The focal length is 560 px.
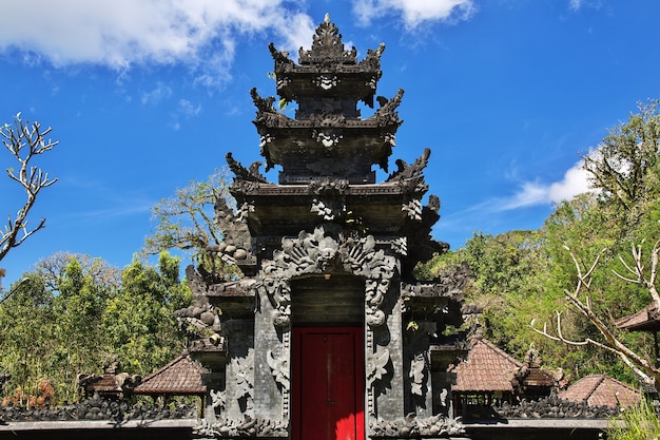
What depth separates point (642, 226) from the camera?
23281mm

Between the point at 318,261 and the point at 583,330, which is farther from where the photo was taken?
the point at 583,330

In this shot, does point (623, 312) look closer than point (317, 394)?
No

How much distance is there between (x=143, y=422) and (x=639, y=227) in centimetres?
2057

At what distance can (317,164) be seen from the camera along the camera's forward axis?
11570 mm

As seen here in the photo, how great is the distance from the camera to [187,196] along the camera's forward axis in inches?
1159

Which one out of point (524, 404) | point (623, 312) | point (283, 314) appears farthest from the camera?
point (623, 312)

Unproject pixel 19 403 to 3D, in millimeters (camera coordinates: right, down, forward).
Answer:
(-16068, 9494, 28844)

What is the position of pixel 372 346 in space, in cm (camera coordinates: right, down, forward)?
(75, 223, 983)

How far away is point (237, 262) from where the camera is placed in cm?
1109

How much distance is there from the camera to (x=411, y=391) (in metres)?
9.89

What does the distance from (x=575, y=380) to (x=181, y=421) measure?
19556mm

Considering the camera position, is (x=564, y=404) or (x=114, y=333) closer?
(x=564, y=404)

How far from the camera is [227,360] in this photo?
34.1ft

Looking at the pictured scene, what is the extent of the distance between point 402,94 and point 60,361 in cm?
2506

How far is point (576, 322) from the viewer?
2575cm

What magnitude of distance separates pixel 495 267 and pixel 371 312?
1204 inches

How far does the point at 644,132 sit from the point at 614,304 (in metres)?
9.50

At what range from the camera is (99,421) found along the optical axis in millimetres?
13742

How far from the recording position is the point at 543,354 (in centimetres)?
2691

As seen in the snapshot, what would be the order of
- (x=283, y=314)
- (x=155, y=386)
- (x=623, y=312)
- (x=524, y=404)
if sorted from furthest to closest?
(x=623, y=312), (x=155, y=386), (x=524, y=404), (x=283, y=314)

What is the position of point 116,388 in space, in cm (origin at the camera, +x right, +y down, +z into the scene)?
(-623, 492, 1627)

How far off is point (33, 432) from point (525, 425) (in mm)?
11914
